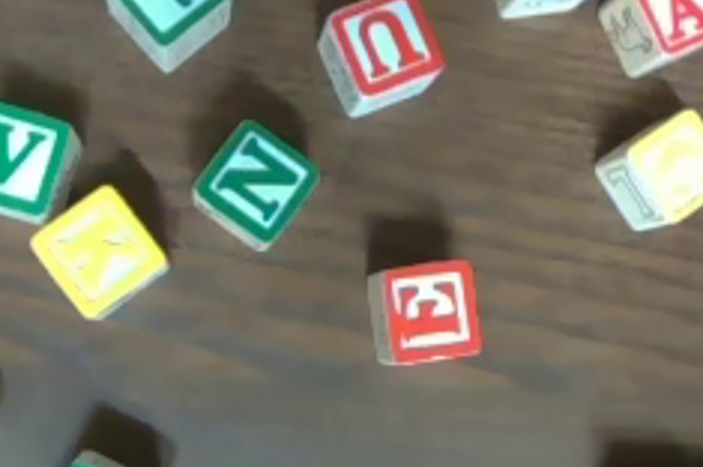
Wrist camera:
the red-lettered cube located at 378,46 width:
3.6 centimetres.
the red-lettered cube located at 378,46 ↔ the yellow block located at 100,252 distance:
10.9 centimetres.
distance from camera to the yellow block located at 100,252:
29.4 centimetres.
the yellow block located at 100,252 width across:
2.9 centimetres.
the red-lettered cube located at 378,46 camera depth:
31.4 centimetres.
